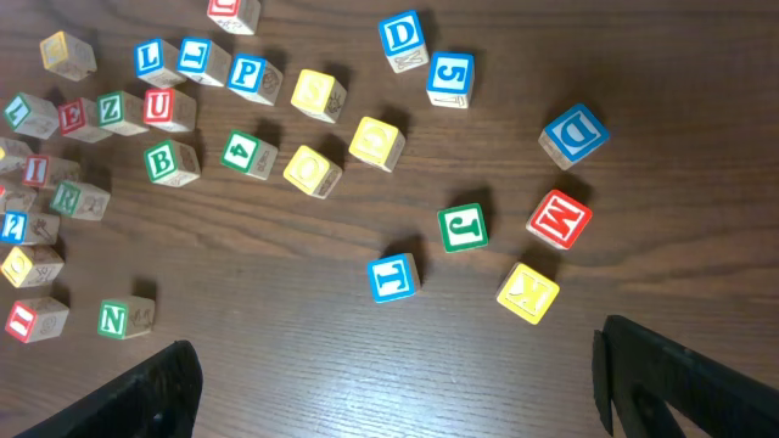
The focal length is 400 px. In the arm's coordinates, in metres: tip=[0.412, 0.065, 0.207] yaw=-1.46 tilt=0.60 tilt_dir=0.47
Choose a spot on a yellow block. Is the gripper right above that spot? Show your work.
Yellow block: pixel (528, 291)
Spot straight below the gripper: (451, 298)
Gap right in the image: about 0.053 m
Gap up in the image: about 0.009 m
Image right, in the arm's axes = (cos(yaw), sin(yaw)) = (cos(-1.46), sin(-1.46)) = (0.111, -0.994)
Image up, in the arm's axes = (-sin(yaw), cos(yaw)) = (0.994, 0.111)
Move = gap right * image right + gap up * image up = 0.053 * (0.111, -0.994) + 0.009 * (0.994, 0.111) = (0.015, -0.052) m
New position = tip + move = (0.412, 0.065) + (0.015, -0.052) = (0.427, 0.013) m
Length of the move = sqrt(0.015^2 + (-0.052)^2) = 0.054 m
Lined up (within 0.02 m)? 0.054 >= 0.02, so no
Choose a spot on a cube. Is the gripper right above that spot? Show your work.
Cube: pixel (575, 134)
Spot straight below the gripper: (451, 298)
Gap right in the image: about 0.086 m
Gap up in the image: about 0.112 m
Image right, in the arm's axes = (cos(yaw), sin(yaw)) = (cos(-1.46), sin(-1.46)) = (0.111, -0.994)
Image up, in the arm's axes = (-sin(yaw), cos(yaw)) = (0.994, 0.111)
Move = gap right * image right + gap up * image up = 0.086 * (0.111, -0.994) + 0.112 * (0.994, 0.111) = (0.121, -0.073) m
New position = tip + move = (0.412, 0.065) + (0.121, -0.073) = (0.533, -0.008) m
Length of the move = sqrt(0.121^2 + (-0.073)^2) = 0.141 m
Lined up (within 0.02 m)? 0.141 >= 0.02, so no
